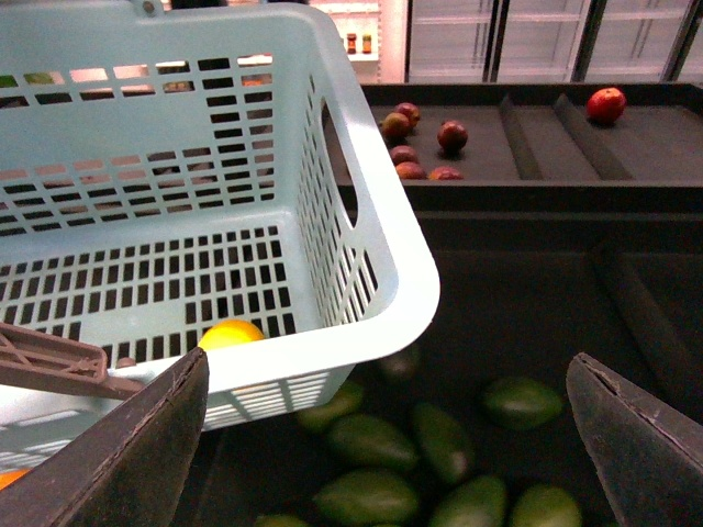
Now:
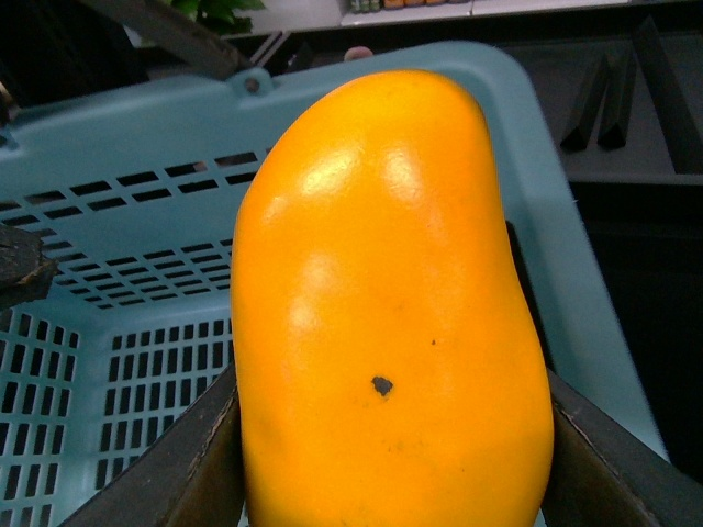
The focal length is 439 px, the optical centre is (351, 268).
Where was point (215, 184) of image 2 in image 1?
[117, 95]
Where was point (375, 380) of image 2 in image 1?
out of view
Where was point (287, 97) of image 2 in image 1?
[177, 17]
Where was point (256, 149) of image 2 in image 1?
[152, 60]
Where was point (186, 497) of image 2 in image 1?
on the gripper
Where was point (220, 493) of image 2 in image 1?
on the gripper
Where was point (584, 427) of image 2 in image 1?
on the gripper
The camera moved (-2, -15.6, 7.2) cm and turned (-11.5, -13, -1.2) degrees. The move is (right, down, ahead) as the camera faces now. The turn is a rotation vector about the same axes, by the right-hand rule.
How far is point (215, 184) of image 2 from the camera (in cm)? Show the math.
Match in image 1: (117, 95)
Lens distortion: small
Without the rotation = (117, 95) rotated by (11.5, 13, 1.2) degrees = (221, 1)
Parallax in y = 1 − 184 = -183 px
Pixels from centre = 1 − 268 = -267 px
Depth = (focal length × move down − pixels from centre × move ahead) ÷ parallax = (439 × (-15.6) − (-267) × 7.2) ÷ (-183) = (-6848.4 − (-1922.4)) ÷ (-183) = -4926 ÷ (-183) = 26.9 cm
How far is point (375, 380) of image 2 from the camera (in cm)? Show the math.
Match in image 1: out of view, so can't triangulate
Depth ≈ 6.7 cm
